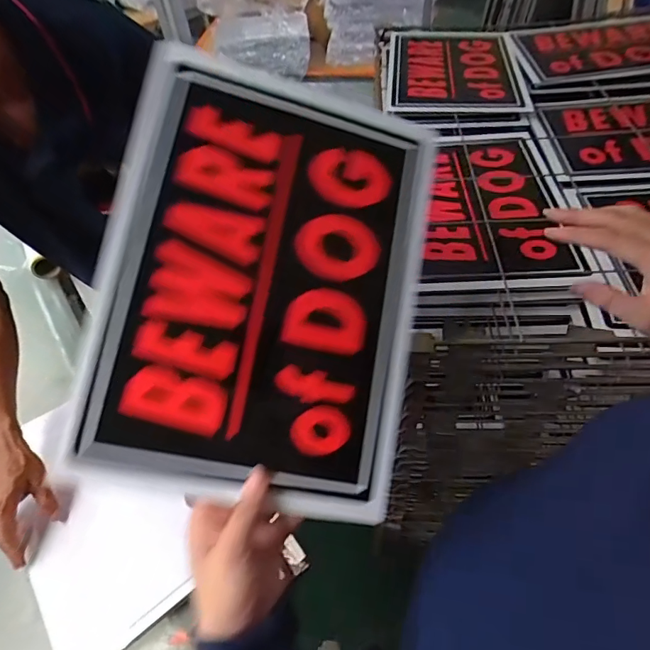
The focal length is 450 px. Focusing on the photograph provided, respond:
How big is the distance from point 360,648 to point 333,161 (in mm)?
1310

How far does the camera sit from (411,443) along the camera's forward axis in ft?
2.10

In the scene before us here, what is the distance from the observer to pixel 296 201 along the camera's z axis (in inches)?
15.24

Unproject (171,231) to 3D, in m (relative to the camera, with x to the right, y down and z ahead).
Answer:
(-0.120, -0.073, 0.353)

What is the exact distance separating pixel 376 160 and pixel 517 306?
11.62 inches

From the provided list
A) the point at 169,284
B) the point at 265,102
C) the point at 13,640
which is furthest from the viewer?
the point at 13,640

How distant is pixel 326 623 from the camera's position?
4.032 feet

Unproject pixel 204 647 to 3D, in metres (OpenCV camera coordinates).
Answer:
(-0.080, 0.213, 0.298)

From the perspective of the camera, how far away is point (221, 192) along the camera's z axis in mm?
367

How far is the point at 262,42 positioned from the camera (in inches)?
67.05

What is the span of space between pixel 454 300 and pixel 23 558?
2.219 feet

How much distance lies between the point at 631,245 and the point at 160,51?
1.334 ft

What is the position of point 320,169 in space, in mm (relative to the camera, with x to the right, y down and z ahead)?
(-4, -135, 390)

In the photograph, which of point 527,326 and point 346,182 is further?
point 527,326

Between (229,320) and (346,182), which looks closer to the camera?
(229,320)

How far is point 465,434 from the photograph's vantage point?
0.65m

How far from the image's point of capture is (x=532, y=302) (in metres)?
0.58

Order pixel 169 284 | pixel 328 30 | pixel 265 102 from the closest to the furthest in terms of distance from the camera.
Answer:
pixel 169 284 < pixel 265 102 < pixel 328 30

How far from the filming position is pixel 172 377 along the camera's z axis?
340 millimetres

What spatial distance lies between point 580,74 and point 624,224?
655 mm

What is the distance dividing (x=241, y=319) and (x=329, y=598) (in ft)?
3.88

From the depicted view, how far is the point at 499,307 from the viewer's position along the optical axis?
0.58m
